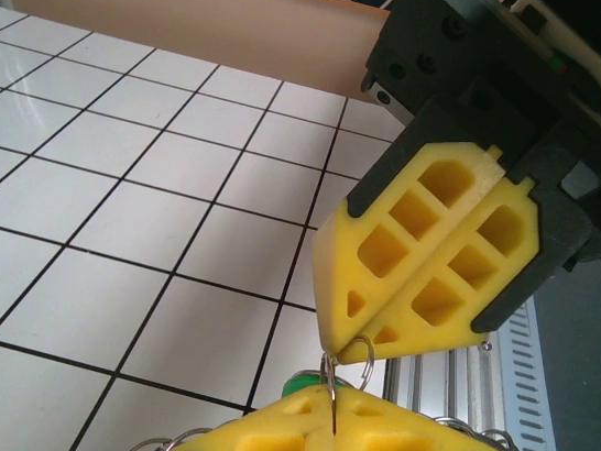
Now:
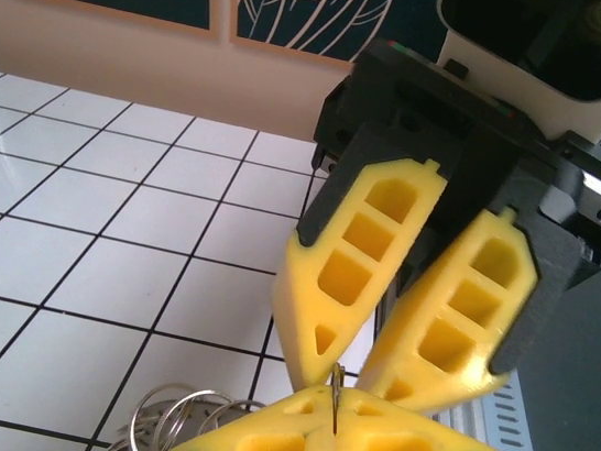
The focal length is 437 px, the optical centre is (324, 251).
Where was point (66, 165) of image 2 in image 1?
[90, 109]
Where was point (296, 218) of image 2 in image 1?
[319, 169]
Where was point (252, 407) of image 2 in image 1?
[270, 353]
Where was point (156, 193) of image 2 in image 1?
[179, 139]
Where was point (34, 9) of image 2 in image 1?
out of view
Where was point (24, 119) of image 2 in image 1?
[48, 61]
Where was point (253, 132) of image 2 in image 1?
[278, 82]
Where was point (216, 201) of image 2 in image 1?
[238, 150]
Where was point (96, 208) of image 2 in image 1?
[119, 152]
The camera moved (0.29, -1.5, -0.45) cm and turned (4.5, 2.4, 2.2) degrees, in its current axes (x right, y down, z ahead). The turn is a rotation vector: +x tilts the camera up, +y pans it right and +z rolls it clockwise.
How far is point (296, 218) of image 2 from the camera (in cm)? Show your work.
Match in image 1: (319, 169)
Lens distortion: small
With the camera's turn undone = (319, 169) rotated by (-4.5, -2.4, -2.2) degrees = (298, 205)
Shift in y = 205 - 218 = -13 px
Pixels from centre = 205 - 251 = -46 px
Depth = (focal length * move down - pixels from centre * move ahead) / shift = (437 * (-1.5) - (-46) * (-0.45)) / (-13) = (-655.5 - 20.7) / (-13) = -676.2 / (-13) = 52.0 cm
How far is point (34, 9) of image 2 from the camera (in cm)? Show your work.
Match in image 1: out of view, so can't triangulate
Estimated depth: about 66.5 cm
